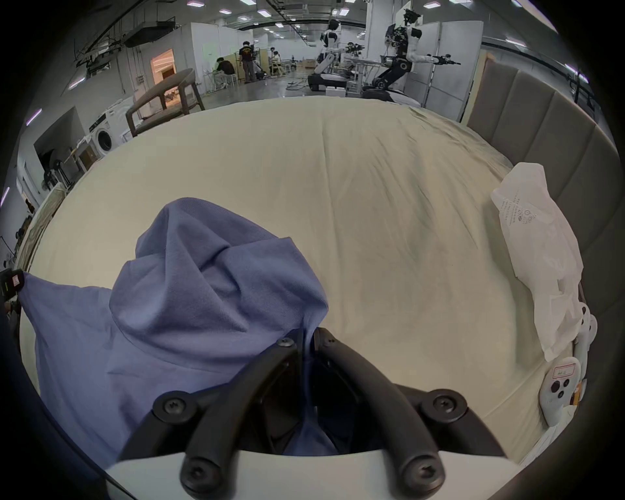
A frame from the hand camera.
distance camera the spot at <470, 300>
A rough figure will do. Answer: 11 centimetres
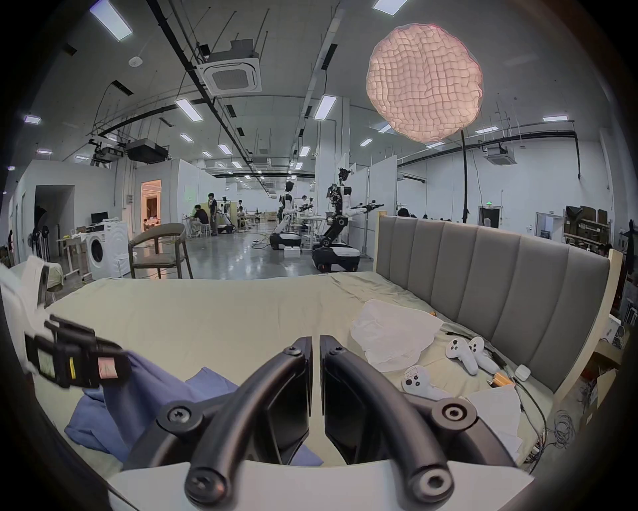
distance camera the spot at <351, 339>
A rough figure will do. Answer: 52 centimetres
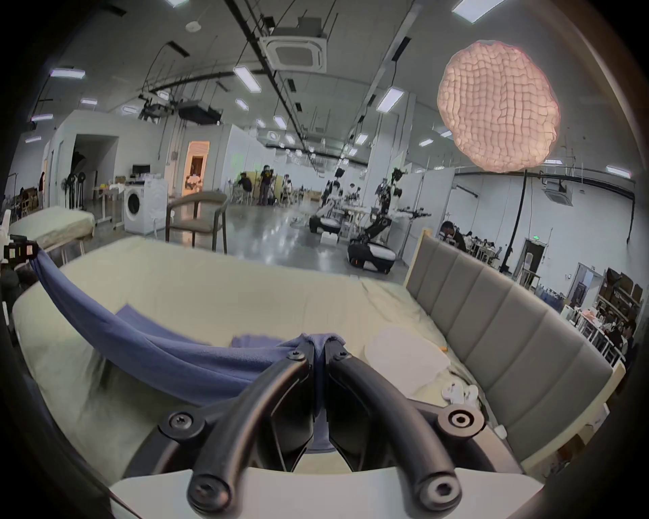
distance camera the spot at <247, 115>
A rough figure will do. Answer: 586 centimetres
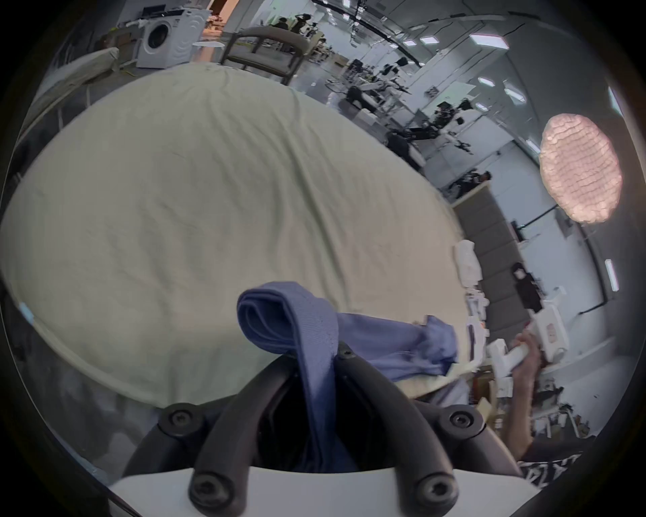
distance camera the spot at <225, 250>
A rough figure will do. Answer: 26 centimetres
